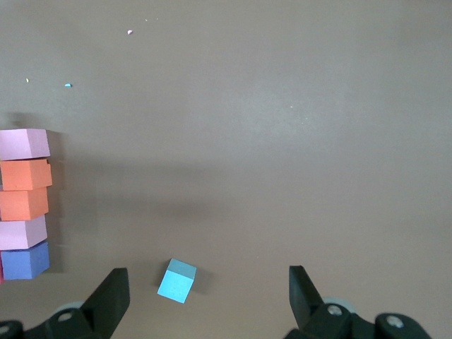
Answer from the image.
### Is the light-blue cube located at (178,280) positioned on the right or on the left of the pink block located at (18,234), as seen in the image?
Right

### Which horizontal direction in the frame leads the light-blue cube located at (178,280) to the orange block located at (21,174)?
Left

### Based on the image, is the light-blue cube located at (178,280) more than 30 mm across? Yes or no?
Yes

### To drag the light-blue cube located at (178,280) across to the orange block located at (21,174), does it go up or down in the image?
Up

